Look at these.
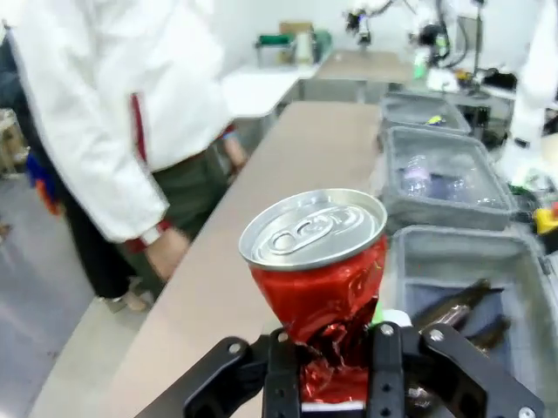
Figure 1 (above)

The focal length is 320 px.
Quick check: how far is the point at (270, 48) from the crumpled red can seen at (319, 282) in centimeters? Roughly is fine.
226
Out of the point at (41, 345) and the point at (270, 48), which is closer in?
point at (41, 345)
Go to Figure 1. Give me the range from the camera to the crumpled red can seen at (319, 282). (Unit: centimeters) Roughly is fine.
9
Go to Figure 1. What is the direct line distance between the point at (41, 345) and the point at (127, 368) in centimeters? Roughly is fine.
145
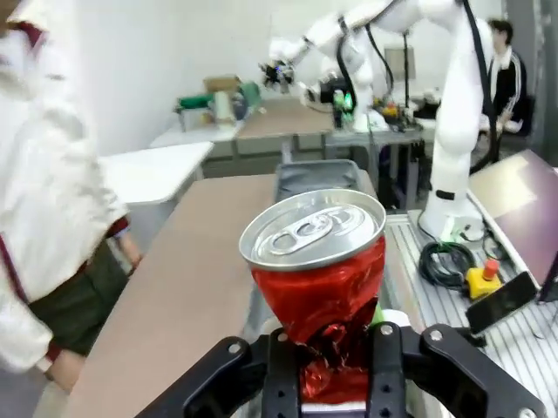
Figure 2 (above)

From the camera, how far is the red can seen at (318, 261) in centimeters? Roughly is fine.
9
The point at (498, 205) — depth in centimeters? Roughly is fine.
86
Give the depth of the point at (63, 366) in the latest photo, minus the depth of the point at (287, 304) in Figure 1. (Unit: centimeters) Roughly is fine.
38
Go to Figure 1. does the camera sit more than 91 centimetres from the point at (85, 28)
nope
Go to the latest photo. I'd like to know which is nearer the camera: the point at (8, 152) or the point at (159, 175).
point at (8, 152)
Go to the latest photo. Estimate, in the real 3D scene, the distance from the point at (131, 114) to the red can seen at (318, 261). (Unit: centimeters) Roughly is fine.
250
